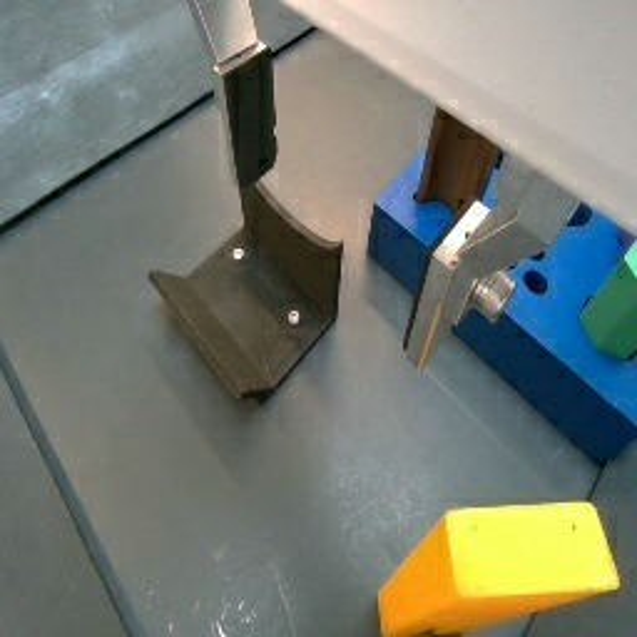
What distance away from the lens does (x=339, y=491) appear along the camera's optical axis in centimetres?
28.2

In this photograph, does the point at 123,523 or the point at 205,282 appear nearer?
the point at 123,523

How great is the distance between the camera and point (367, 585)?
0.839ft

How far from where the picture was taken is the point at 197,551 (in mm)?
264

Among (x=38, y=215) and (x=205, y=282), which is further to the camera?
(x=38, y=215)

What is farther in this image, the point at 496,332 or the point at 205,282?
the point at 205,282

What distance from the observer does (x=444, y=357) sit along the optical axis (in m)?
0.330

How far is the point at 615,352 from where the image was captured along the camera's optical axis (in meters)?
0.270

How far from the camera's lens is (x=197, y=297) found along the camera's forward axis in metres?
0.342

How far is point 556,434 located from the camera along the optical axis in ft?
0.984

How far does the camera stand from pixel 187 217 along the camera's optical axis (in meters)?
0.399

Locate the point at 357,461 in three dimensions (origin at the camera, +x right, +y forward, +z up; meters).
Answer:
(0.034, 0.292, -0.081)

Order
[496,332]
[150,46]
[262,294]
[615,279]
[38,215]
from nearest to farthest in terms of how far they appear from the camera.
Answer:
[615,279]
[496,332]
[262,294]
[38,215]
[150,46]

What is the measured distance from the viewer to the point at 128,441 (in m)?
0.297

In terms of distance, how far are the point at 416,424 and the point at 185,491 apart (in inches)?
7.03

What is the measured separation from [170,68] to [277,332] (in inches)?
11.80

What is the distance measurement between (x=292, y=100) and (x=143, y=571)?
0.414 metres

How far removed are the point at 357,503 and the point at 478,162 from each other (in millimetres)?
206

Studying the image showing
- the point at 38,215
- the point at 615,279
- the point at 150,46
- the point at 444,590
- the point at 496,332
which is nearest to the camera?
the point at 444,590

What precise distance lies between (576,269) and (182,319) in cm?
31.2

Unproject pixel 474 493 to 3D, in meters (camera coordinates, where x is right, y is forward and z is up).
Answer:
(0.118, 0.281, -0.096)

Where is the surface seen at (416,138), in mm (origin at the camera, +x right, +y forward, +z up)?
(125, 457, 160)

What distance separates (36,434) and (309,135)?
351 mm
